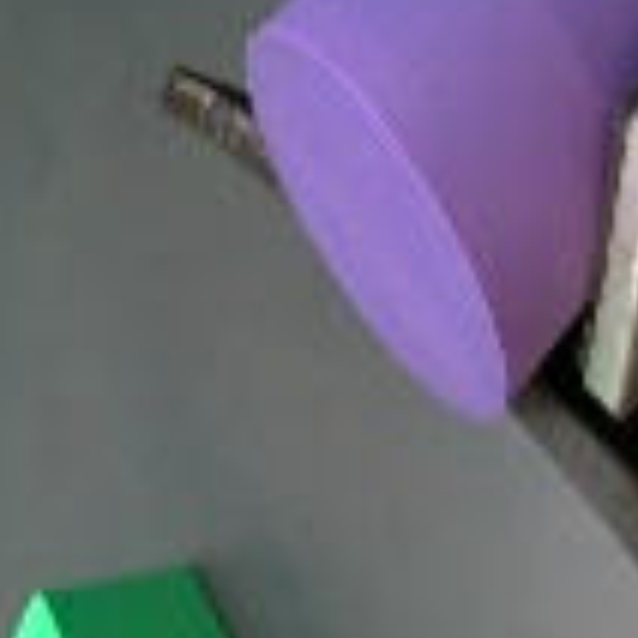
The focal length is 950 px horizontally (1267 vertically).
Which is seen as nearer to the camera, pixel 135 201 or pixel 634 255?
pixel 634 255

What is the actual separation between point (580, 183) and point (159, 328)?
19.3cm

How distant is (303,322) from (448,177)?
14.6 centimetres

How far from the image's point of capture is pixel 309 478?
0.249 m

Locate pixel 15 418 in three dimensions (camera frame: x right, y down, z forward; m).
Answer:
(-0.102, 0.026, 0.335)

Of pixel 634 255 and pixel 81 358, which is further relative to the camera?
pixel 81 358

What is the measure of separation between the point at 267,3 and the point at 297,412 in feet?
0.277

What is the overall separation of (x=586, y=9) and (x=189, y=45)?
0.188 m

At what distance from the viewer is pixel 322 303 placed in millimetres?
249

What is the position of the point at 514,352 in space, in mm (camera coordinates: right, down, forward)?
(24, 3, 114)

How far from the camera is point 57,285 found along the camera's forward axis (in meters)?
0.322

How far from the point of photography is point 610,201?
11.8cm

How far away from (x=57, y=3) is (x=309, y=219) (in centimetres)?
20.7

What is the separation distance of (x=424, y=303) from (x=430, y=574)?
0.361 feet

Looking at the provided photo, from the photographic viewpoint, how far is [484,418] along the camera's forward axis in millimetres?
129

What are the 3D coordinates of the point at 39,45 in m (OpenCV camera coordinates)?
(-0.092, -0.068, 0.332)

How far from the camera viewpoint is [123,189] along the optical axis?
302 mm

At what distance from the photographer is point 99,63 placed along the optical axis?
1.022 feet

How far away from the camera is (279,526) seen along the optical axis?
0.256 meters

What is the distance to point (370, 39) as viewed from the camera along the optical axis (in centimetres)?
11.4
